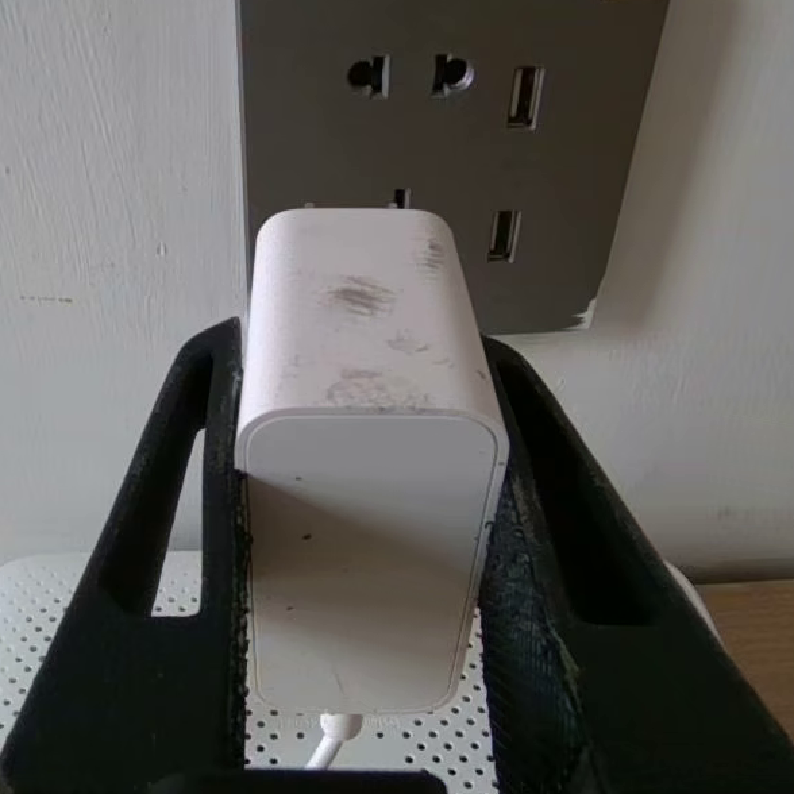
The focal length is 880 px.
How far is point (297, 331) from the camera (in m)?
0.104
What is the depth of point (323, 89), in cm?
17.8
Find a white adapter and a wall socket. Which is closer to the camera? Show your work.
White adapter: pixel (373, 438), depth ≈ 9.6 cm
Wall socket: pixel (444, 69), depth ≈ 17.8 cm
Depths: 9.6 < 17.8
Closer to the camera: white adapter
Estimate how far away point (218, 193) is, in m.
0.201
